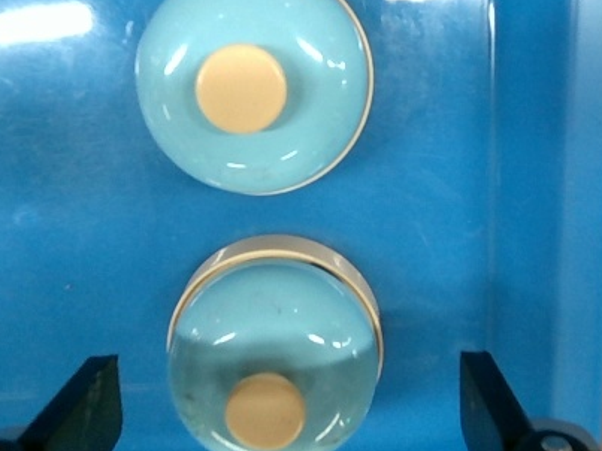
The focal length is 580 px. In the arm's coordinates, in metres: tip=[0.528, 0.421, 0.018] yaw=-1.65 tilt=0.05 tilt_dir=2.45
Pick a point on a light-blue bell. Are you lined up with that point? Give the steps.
Light-blue bell: pixel (275, 353)
Spot straight below the gripper: (289, 363)
Offset right in the image: about -0.002 m
Offset up in the image: about 0.012 m
Image right, in the arm's axes = (cos(yaw), sin(yaw)) = (cos(-1.65), sin(-1.65)) = (-0.079, -0.997)
Image up, in the arm's axes = (-sin(yaw), cos(yaw)) = (0.997, -0.079)
Move = offset right * image right + offset up * image up = -0.002 * (-0.079, -0.997) + 0.012 * (0.997, -0.079) = (0.012, 0.001) m
New position = tip + move = (0.528, 0.421) + (0.012, 0.001) = (0.540, 0.422) m
Distance to move = sqrt(0.012^2 + 0.001^2) = 0.012 m
Lined up (within 0.02 m)? 0.012 < 0.02, so yes
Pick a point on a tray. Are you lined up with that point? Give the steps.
Tray: pixel (563, 91)
Spot straight below the gripper: (289, 363)
Offset right in the image: about 0.070 m
Offset up in the image: about 0.077 m
Image right, in the arm's axes = (cos(yaw), sin(yaw)) = (cos(-1.65), sin(-1.65)) = (-0.079, -0.997)
Image up, in the arm's axes = (-sin(yaw), cos(yaw)) = (0.997, -0.079)
Move = offset right * image right + offset up * image up = 0.070 * (-0.079, -0.997) + 0.077 * (0.997, -0.079) = (0.071, -0.076) m
New position = tip + move = (0.528, 0.421) + (0.071, -0.076) = (0.599, 0.345) m
Distance to move = sqrt(0.071^2 + (-0.076)^2) = 0.104 m
Lined up (within 0.02 m)? 0.104 >= 0.02, so no
